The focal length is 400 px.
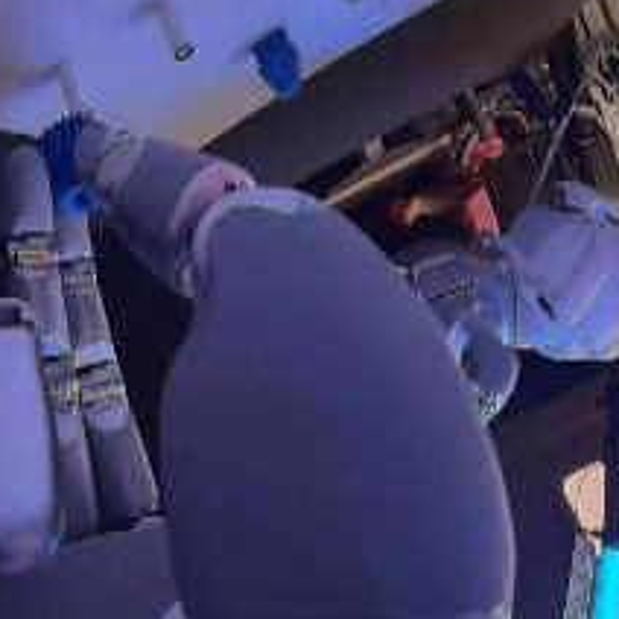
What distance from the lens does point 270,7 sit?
0.156 m

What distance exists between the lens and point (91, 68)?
0.408 feet

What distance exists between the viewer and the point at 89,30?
10.5cm

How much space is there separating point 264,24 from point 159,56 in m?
0.053

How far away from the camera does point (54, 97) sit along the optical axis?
4.90 inches

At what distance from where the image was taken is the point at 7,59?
90 millimetres

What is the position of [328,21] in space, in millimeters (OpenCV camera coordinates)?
(18, -122, 195)

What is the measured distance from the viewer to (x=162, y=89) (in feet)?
0.560

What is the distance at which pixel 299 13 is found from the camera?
0.567 ft

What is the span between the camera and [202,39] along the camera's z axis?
0.151 metres

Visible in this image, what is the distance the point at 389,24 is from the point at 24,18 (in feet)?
0.713

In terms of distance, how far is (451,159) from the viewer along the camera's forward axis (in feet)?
4.954

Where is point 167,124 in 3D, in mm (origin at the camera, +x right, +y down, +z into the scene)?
(-78, -88, 209)

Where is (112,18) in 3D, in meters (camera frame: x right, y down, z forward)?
(-0.061, -0.081, 0.108)
